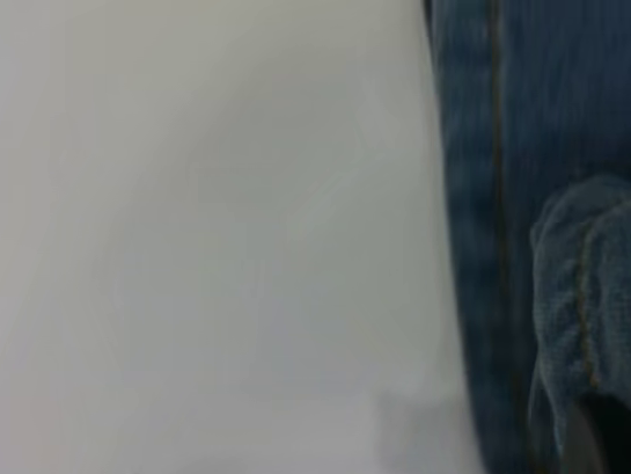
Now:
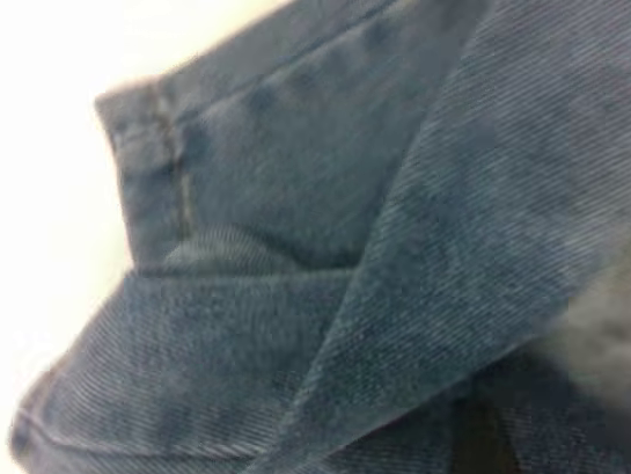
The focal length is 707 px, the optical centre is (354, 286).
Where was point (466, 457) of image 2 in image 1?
on the gripper
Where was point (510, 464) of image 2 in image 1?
on the gripper
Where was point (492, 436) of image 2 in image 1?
on the gripper
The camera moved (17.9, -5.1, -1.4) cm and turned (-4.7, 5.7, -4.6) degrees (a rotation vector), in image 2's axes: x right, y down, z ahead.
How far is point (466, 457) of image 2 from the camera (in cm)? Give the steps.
Same point in image 1: it moves with the camera, so can't triangulate
Depth ≈ 10.4 cm
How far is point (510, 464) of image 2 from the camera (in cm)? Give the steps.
Same point in image 1: it moves with the camera, so can't triangulate
Depth ≈ 10.2 cm
